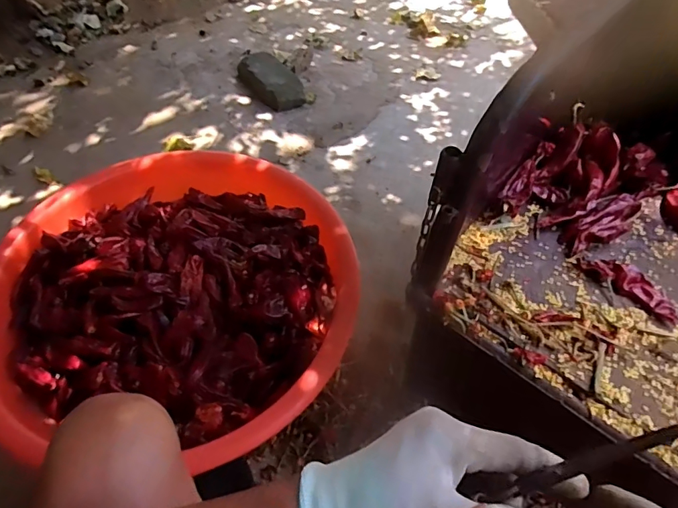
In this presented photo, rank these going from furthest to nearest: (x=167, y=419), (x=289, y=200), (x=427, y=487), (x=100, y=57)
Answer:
(x=100, y=57) > (x=289, y=200) > (x=167, y=419) > (x=427, y=487)

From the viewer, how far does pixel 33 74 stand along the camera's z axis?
1.295m

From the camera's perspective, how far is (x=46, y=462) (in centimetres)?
32.4

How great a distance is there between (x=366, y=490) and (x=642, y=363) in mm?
333

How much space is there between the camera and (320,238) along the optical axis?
80.7 centimetres

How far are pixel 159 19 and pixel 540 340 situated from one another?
160.6cm

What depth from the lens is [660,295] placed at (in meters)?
0.496

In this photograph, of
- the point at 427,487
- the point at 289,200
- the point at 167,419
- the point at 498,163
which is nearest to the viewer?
the point at 427,487

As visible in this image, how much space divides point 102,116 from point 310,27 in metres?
0.795

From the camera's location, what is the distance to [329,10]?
1.722 m

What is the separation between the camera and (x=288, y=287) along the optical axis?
2.326ft

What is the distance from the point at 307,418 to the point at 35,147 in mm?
969

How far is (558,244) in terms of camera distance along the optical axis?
0.544 metres

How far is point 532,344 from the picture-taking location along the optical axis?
45.6cm

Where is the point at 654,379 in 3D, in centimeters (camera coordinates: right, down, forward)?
(29.4, 11.8, 44.3)

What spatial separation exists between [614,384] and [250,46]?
143.0cm

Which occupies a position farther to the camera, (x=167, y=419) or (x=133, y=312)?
(x=133, y=312)

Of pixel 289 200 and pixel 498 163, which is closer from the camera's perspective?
pixel 498 163

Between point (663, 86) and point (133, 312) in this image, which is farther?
point (133, 312)

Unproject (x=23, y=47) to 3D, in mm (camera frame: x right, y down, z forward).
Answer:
(-960, -626, 1369)

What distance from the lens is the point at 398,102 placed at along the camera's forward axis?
1405 millimetres

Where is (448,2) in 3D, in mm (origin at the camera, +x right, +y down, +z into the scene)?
(426, -988, 1828)

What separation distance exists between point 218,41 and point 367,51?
0.488m
